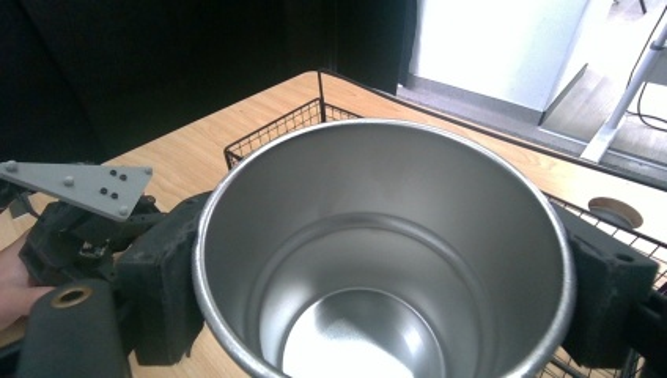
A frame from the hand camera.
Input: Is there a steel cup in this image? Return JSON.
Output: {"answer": true}
